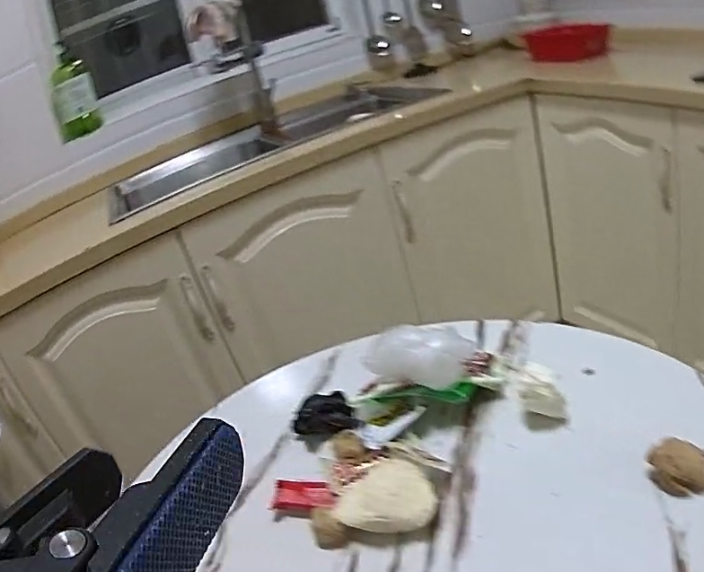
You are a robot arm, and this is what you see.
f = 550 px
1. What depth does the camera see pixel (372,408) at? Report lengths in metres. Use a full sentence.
The depth of pixel (372,408) is 0.446 m.
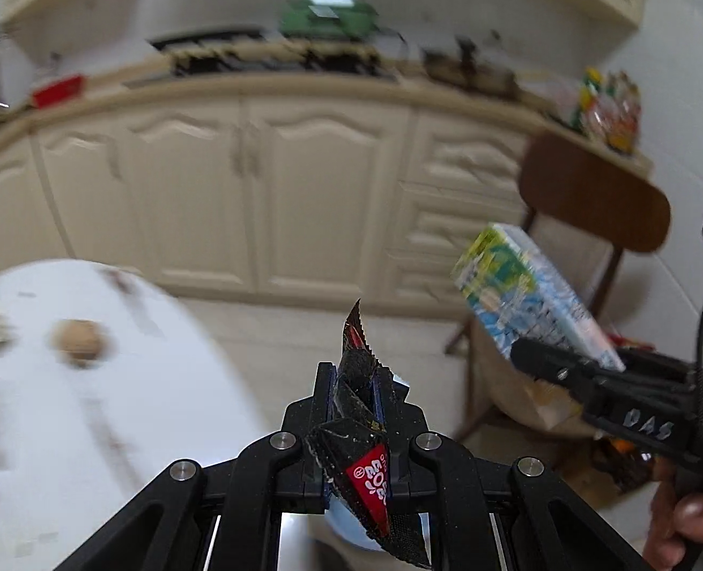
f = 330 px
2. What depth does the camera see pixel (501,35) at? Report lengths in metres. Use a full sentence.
The depth of pixel (501,35) is 1.081 m.
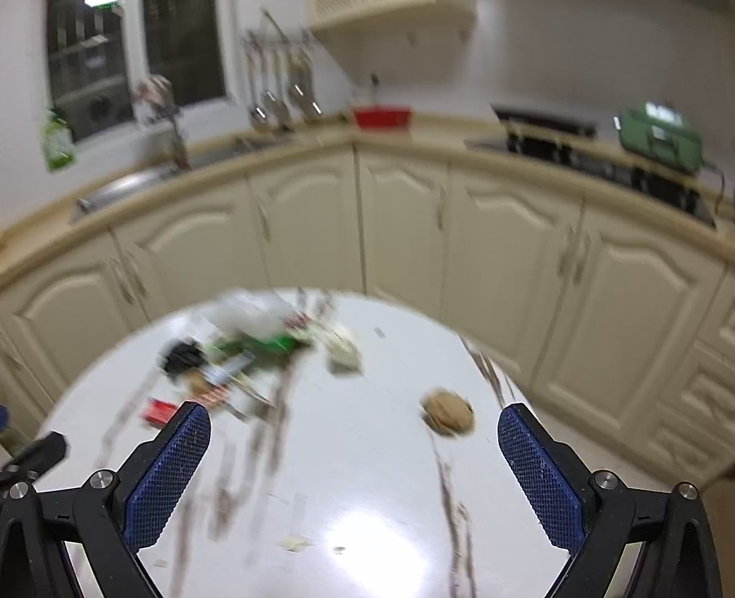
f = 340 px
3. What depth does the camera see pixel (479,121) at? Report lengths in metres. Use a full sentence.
The depth of pixel (479,121) is 1.292 m.
